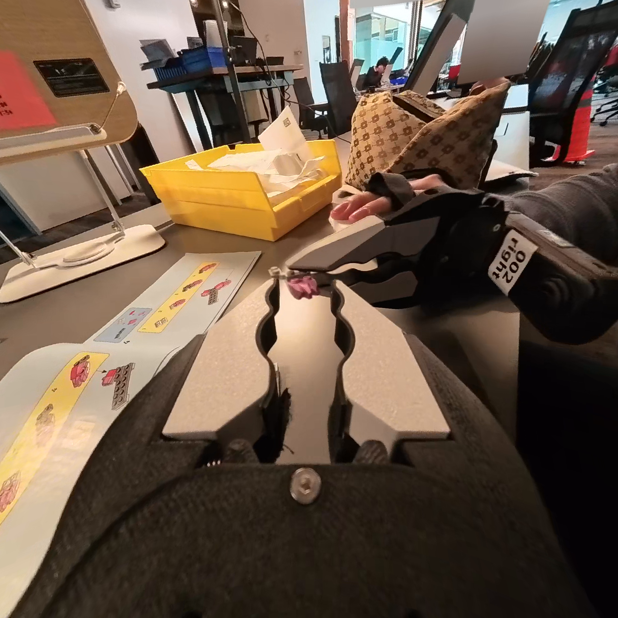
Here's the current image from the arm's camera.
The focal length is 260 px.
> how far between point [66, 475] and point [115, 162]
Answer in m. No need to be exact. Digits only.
4.8
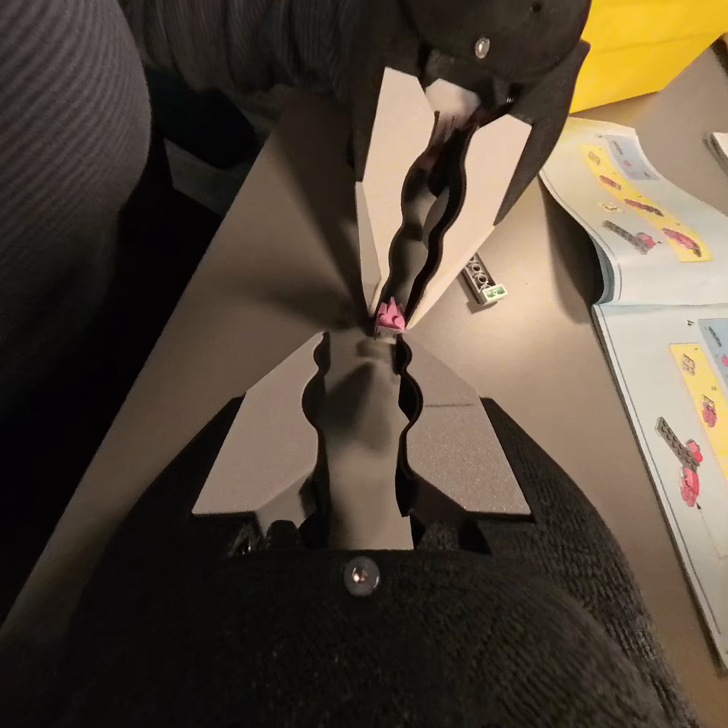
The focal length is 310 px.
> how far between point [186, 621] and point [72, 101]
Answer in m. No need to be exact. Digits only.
0.2
